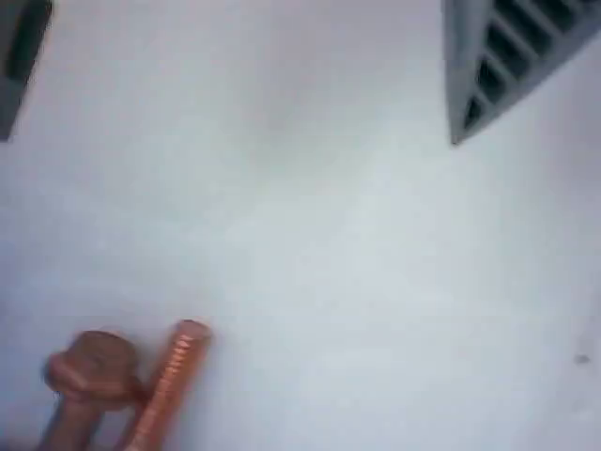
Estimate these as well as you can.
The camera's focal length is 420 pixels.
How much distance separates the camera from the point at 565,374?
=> roughly 0.162 meters
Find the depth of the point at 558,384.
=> roughly 0.160 meters
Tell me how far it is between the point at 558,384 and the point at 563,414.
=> roughly 0.011 meters
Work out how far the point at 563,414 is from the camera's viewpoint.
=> roughly 0.156 meters
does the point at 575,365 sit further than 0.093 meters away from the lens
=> yes
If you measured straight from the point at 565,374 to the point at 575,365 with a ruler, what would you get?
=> roughly 0.006 meters
